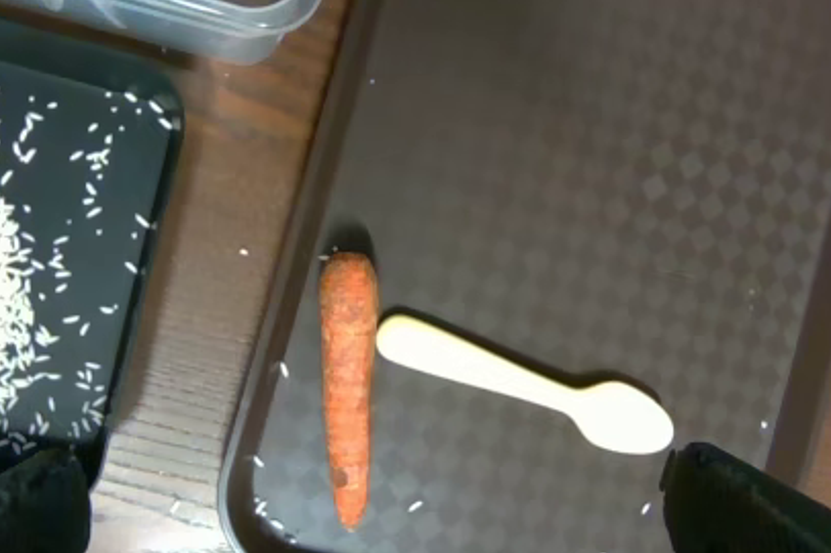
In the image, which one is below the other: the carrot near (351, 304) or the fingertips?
The fingertips.
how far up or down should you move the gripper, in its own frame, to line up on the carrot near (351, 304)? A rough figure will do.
Down: 3 in.
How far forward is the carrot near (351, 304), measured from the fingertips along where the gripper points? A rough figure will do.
Roughly 7 in.
